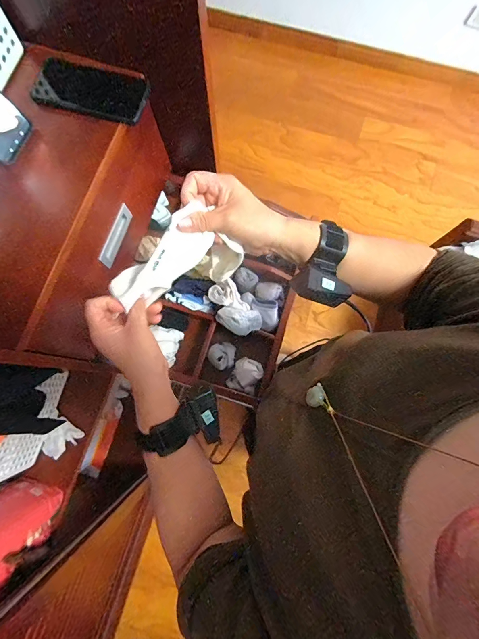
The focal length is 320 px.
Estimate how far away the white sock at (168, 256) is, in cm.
37.9
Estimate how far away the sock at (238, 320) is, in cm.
62.8
